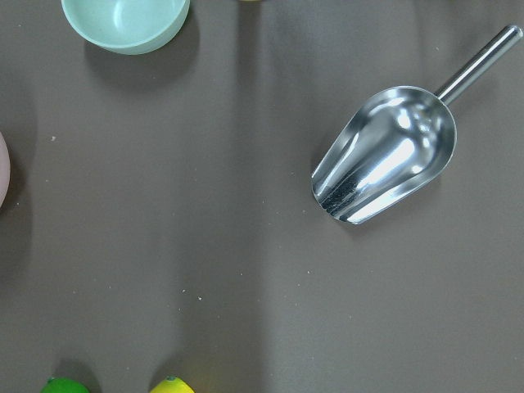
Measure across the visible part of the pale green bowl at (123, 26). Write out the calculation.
Real size ≈ 10.6 cm
Opposite edges: (73, 27), (180, 27)
Apparent size = 180 - 73 = 107 px
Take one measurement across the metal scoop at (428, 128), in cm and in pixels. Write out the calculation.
Real size ≈ 8.3 cm
Opposite edges: (400, 86), (449, 159)
Apparent size = sqrt((449 - 400)^2 + (159 - 86)^2) = 88 px
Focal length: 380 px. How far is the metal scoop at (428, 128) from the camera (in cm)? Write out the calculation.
Distance = focal length * real size / apparent size = 380 * 8.3 / 88 = 35.8 cm
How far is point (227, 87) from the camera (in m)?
0.420
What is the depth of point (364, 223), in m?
0.394
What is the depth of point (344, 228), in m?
0.396
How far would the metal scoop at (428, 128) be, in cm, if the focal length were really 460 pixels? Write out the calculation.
Distance = focal length * real size / apparent size = 460 * 8.3 / 88 = 43.4 cm
